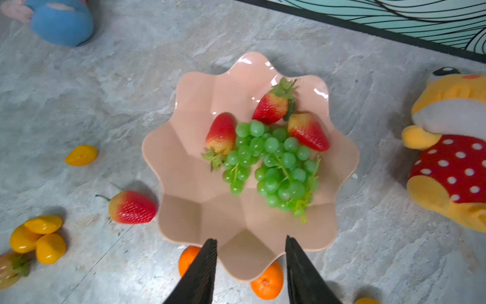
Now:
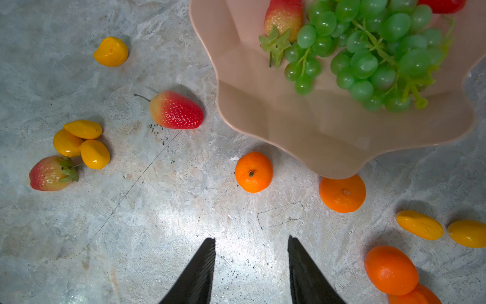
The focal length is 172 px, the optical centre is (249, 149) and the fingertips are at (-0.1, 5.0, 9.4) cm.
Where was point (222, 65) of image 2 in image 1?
[168, 180]
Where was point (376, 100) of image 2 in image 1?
[283, 205]
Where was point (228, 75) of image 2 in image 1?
[172, 187]
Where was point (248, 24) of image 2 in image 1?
[196, 140]
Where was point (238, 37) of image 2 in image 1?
[185, 152]
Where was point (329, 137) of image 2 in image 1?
[251, 234]
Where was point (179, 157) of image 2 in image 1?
[131, 247]
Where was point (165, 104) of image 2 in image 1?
[120, 206]
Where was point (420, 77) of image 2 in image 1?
[301, 200]
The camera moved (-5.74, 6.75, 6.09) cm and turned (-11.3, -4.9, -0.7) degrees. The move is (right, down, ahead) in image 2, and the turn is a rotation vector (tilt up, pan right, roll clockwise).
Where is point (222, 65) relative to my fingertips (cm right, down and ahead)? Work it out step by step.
Match in image 1: (168, 180)
Lens distortion: small, but non-square pixels can throw off triangulation
Depth: about 16.5 cm
Right of the camera: about -2.7 cm
Down from the camera: about -7.6 cm
From the fingertips = (right, down, depth) - fingertips = (-2.7, -7.6, 16.5) - (-0.1, 5.0, 9.4) = (-2.6, -12.6, 7.1) cm
Between the fingers? no
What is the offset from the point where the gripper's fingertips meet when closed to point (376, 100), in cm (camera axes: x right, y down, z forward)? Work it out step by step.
Match in image 1: (283, 205)
Lens distortion: small
With the camera's turn undone = (283, 205) rotated by (11.3, 4.9, 0.7) degrees = (296, 171)
Parallax in x = 296 - 376 = -80 px
Pixels from centre = 296 - 249 = 47 px
Depth = (focal length * move right - pixels from centre * move ahead) / parallax = (172 * (-5.74) - 47 * 6.09) / (-80) = (-987.28 - 286.23) / (-80) = -1273.51 / (-80) = 15.9 cm
Right of the camera: about 11.8 cm
Down from the camera: about -4.3 cm
From the fingertips = (right, down, depth) - fingertips = (11.8, -4.3, 15.9) - (-0.1, 5.0, 9.4) = (11.9, -9.3, 6.5) cm
Between the fingers? no
